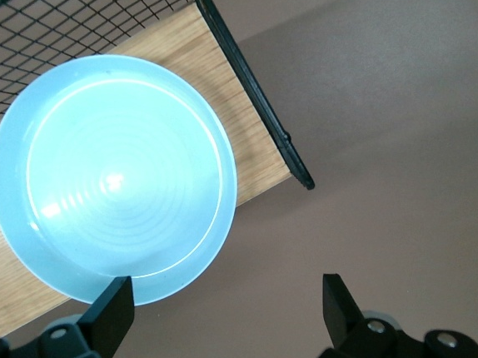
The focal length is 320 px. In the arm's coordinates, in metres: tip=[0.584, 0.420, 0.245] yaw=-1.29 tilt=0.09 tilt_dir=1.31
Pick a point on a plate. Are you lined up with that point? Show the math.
Plate: at (115, 175)
Going straight down, the gripper lands at: (254, 197)
Offset right in the picture ≈ -0.099 m
Offset up in the picture ≈ 0.046 m
Picture right, in the arm's axes = (cos(yaw), sin(yaw)) = (cos(-1.29), sin(-1.29)) = (0.277, -0.961)
Picture up, in the arm's axes = (-sin(yaw), cos(yaw)) = (0.961, 0.277)
Move = offset right * picture right + offset up * picture up = -0.099 * (0.277, -0.961) + 0.046 * (0.961, 0.277) = (0.017, 0.108) m
Goal = tip + move = (0.584, 0.420) + (0.017, 0.108) = (0.601, 0.528) m
Distance to move = sqrt(0.017^2 + 0.108^2) = 0.109 m
Lined up (within 0.02 m)? 0.109 >= 0.02, so no
